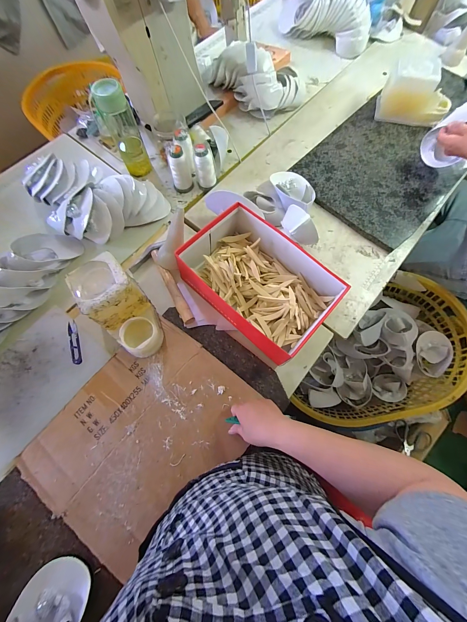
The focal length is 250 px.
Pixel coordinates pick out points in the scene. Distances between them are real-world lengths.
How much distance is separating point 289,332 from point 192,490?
0.34 metres

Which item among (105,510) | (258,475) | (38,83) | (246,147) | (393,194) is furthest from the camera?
(38,83)

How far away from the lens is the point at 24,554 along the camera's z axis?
452mm

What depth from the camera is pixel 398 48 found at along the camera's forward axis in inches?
37.16

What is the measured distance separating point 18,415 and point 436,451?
175.0cm

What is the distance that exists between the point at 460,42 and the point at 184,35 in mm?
986

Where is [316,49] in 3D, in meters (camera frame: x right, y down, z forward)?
(0.326, -1.027, 0.968)

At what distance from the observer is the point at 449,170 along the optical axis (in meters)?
0.73

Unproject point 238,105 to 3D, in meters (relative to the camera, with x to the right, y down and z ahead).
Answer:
(0.018, -0.709, 0.849)

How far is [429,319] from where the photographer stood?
90.5 cm

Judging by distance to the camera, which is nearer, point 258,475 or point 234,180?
point 258,475

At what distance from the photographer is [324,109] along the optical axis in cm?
83.3

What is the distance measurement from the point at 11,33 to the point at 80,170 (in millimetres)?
1815

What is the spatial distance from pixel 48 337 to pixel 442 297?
1126 mm

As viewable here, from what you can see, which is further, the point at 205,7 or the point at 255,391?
the point at 205,7

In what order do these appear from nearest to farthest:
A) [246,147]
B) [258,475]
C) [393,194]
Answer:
1. [258,475]
2. [393,194]
3. [246,147]

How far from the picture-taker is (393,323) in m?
0.80

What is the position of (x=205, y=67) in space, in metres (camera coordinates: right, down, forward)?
(-0.097, -0.854, 0.864)

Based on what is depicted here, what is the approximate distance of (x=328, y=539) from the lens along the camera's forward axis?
20.2 cm

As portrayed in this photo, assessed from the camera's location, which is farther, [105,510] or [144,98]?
[144,98]

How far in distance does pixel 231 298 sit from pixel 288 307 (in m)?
0.14

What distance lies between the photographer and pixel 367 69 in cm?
90.7

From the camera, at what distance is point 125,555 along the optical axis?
433mm
